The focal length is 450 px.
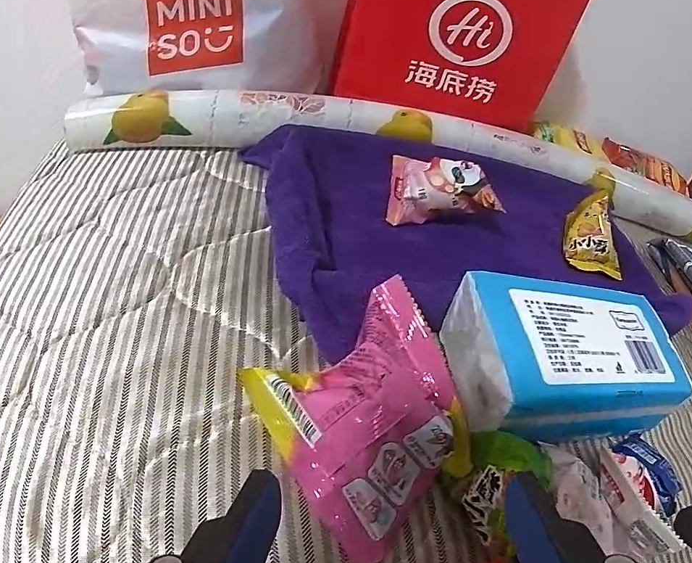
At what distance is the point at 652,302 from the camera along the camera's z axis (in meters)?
0.334

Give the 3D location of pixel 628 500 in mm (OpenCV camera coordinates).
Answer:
(137, 101, 164)

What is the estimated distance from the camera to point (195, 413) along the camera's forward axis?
0.213m

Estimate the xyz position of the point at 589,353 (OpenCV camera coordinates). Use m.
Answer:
(0.133, 0.036, 0.216)

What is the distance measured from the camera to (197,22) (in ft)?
1.106

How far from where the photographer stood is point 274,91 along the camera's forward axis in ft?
1.329

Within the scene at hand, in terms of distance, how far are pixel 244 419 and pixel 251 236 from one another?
0.482 feet

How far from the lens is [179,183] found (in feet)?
1.171

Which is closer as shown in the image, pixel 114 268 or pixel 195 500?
pixel 195 500

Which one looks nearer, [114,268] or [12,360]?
[12,360]

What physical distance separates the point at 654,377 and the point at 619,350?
3.0 cm

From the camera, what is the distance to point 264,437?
8.32 inches

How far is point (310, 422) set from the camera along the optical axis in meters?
0.179

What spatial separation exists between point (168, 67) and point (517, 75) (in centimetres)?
34.5

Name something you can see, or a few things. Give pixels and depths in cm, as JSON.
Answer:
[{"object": "blue tissue pack", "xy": [573, 353], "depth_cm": 21.3}, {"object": "purple towel", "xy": [342, 202], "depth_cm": 36.2}, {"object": "red paper bag", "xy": [457, 6], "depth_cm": 36.6}, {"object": "yellow packet", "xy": [590, 233], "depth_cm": 37.2}, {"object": "lemon-print roll", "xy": [327, 111], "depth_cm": 38.6}, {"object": "big pink packet", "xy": [369, 420], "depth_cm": 17.1}]

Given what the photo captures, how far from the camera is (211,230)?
1.044 feet

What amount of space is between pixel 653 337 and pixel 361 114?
0.305 meters

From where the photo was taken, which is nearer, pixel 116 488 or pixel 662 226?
pixel 116 488
